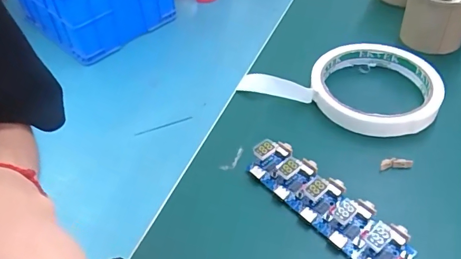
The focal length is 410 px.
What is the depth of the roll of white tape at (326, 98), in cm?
32.9
